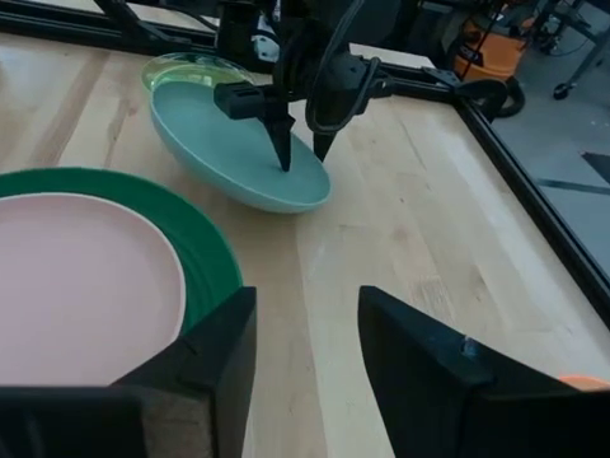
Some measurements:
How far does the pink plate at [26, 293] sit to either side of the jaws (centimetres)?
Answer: left by 16.9 centimetres
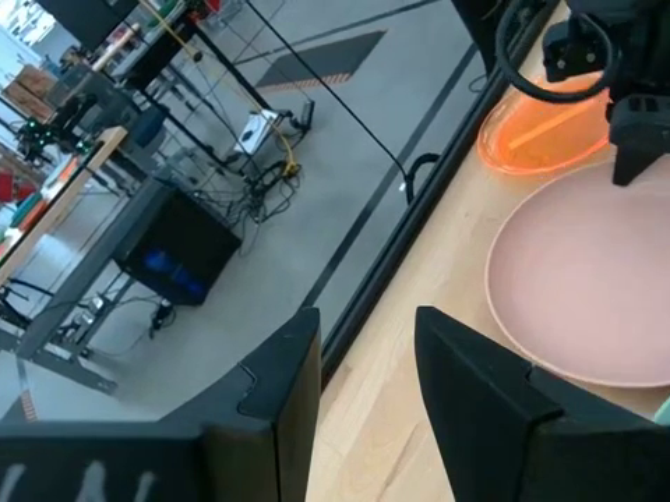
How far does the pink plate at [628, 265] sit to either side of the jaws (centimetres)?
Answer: right by 23.2 centimetres
